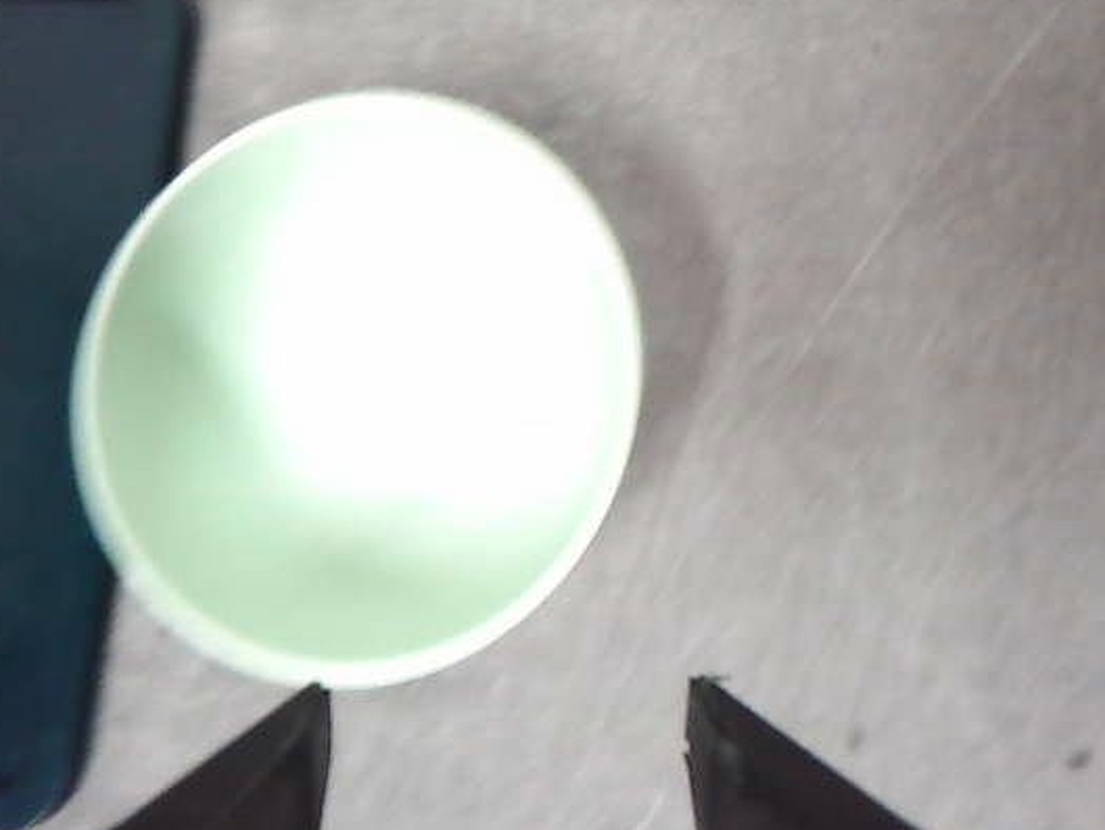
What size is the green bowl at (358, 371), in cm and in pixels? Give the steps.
Actual size: about 14.2 cm
Opposite edges: (147, 602), (572, 176)
Apparent size = sqrt((572 - 147)^2 + (602 - 176)^2) = 602 px
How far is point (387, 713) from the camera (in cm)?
26.8
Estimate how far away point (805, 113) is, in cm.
26.1
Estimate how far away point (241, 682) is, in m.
0.28
